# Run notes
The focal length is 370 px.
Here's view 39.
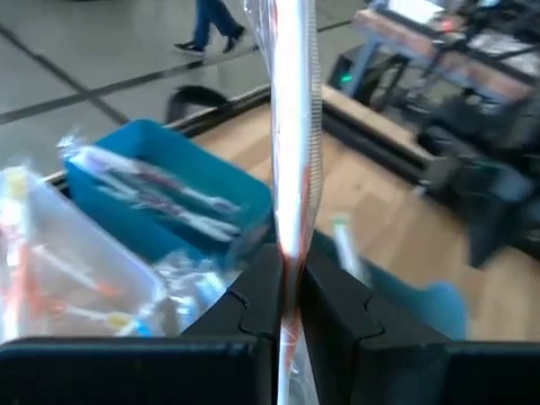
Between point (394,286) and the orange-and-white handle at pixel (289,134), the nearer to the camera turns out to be the orange-and-white handle at pixel (289,134).
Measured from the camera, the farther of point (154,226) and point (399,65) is point (399,65).
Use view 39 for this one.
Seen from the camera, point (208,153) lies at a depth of 41.1 centimetres.
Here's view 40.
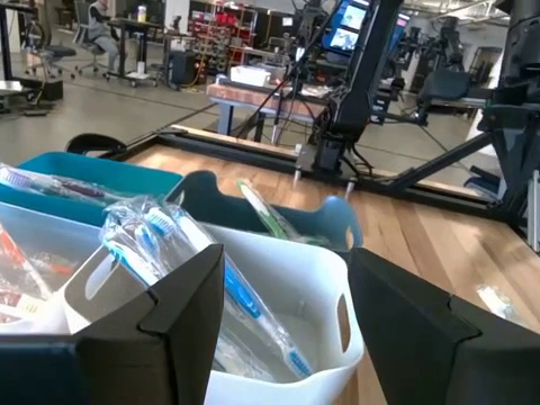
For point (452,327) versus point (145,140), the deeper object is point (145,140).
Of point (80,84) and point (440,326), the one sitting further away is point (80,84).
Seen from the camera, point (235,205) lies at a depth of 47.2 centimetres.
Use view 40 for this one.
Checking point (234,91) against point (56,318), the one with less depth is point (56,318).
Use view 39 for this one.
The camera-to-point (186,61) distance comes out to 267.9 centimetres.
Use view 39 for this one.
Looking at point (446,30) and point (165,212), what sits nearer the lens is point (165,212).
